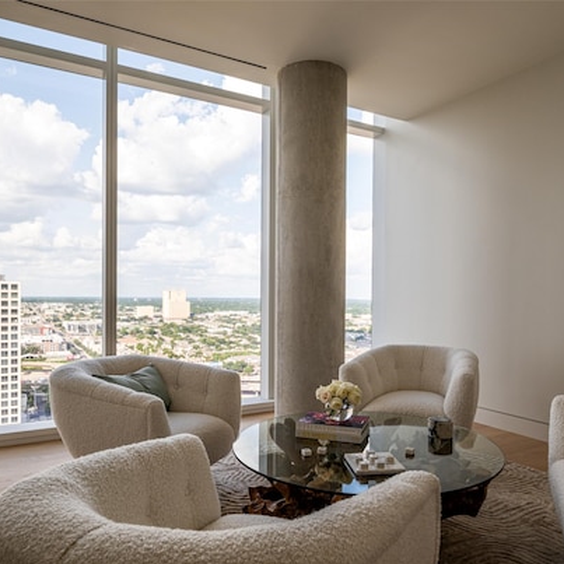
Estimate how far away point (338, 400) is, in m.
2.604
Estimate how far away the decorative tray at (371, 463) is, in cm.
211.1
